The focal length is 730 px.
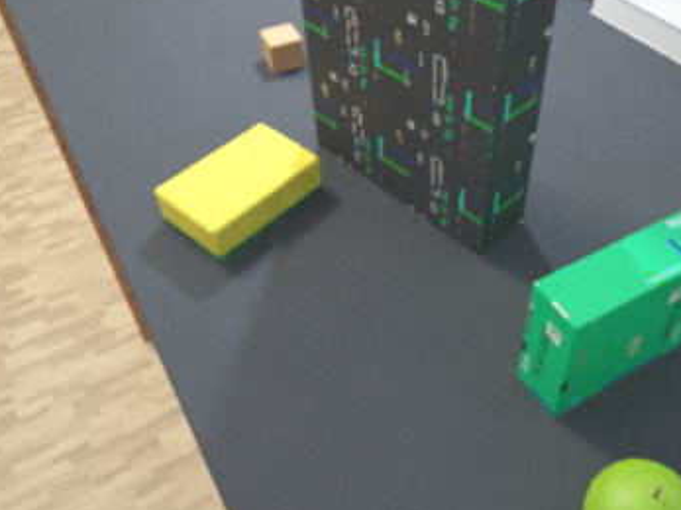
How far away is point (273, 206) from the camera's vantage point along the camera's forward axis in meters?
0.569

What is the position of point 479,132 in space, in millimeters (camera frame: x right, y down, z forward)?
(91, -80, 464)

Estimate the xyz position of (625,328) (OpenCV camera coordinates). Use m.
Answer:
(0.166, 0.043, 0.414)

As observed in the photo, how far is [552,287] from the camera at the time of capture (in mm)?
402

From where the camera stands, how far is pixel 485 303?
20.30 inches

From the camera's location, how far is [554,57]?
0.716m

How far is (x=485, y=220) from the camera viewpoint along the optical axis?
52.0 centimetres

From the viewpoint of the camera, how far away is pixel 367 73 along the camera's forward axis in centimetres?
52.6

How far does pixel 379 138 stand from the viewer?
0.561 metres

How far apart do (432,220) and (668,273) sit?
0.204m

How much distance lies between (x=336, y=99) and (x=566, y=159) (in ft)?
0.673

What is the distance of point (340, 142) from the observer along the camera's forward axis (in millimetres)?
612

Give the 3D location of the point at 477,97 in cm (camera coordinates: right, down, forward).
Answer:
(8.6, -9.9, 44.7)

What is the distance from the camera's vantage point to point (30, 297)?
1.655 meters
